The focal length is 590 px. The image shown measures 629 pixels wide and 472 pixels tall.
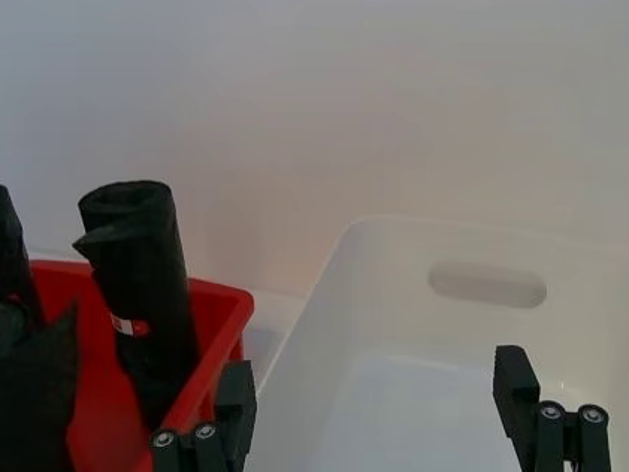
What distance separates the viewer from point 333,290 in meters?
0.37

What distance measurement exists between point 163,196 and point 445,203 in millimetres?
211

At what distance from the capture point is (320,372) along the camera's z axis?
35.9cm

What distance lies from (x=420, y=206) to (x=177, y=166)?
0.20 metres

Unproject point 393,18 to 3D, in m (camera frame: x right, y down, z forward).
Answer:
(0.052, -0.143, 0.375)

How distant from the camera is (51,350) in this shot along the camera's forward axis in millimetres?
233

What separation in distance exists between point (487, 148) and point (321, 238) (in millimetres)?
153

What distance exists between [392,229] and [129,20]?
0.25m

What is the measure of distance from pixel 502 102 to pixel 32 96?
0.38 m

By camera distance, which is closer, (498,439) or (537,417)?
(537,417)

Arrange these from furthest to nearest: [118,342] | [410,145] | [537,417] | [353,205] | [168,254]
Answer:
[353,205], [410,145], [118,342], [168,254], [537,417]

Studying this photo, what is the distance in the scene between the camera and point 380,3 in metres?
0.37

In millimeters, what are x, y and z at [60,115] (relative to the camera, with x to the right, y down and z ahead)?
(-208, -100, 493)

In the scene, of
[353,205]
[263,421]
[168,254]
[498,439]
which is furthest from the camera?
[353,205]

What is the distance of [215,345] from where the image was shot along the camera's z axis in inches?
14.30

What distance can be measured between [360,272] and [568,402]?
0.17 m

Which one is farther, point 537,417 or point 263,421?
point 263,421

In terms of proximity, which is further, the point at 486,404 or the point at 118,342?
the point at 486,404

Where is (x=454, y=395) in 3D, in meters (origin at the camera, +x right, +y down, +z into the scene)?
(0.097, 0.110, 0.409)

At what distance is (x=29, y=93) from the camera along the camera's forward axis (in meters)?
0.49

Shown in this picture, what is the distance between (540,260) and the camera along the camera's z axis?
0.38 m

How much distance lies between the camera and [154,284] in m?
0.33

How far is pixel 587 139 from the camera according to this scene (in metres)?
0.38
